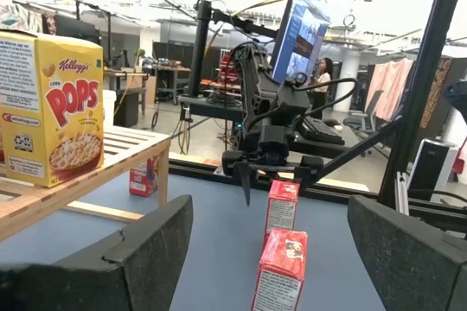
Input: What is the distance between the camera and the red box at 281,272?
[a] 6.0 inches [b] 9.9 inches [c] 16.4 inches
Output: b
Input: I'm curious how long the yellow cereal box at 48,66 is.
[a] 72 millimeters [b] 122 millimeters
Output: b
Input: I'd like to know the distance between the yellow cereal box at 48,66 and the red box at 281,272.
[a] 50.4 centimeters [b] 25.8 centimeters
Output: b
